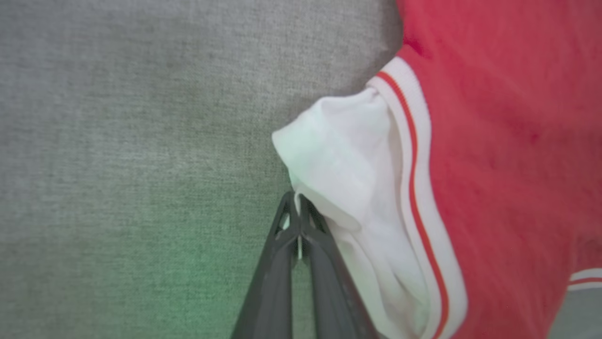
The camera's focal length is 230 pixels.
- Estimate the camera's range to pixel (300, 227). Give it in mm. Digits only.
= 80
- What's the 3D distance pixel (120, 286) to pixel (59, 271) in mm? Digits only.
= 24
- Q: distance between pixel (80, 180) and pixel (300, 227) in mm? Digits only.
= 87
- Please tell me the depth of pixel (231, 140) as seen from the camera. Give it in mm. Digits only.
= 98
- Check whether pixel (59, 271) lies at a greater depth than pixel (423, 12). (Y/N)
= N
